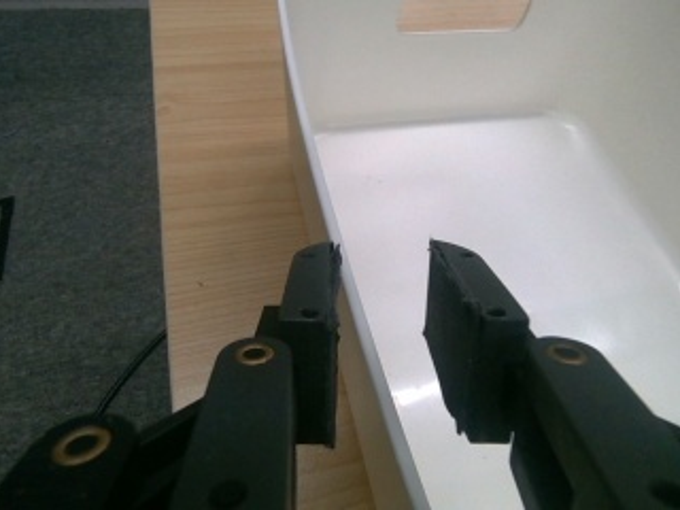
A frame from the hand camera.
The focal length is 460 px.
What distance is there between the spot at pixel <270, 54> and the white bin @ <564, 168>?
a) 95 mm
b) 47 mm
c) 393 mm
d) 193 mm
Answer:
d) 193 mm
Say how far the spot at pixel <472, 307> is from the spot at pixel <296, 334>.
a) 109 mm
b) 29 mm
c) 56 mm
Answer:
b) 29 mm
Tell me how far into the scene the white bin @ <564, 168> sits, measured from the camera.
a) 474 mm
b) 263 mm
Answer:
b) 263 mm
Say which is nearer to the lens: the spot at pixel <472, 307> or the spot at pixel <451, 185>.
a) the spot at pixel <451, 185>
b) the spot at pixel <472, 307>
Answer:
b) the spot at pixel <472, 307>
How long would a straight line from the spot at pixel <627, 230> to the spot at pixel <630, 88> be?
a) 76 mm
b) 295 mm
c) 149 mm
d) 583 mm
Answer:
a) 76 mm
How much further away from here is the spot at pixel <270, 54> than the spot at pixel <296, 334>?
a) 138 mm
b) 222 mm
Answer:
b) 222 mm
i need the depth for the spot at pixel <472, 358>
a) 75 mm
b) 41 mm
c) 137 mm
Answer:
a) 75 mm
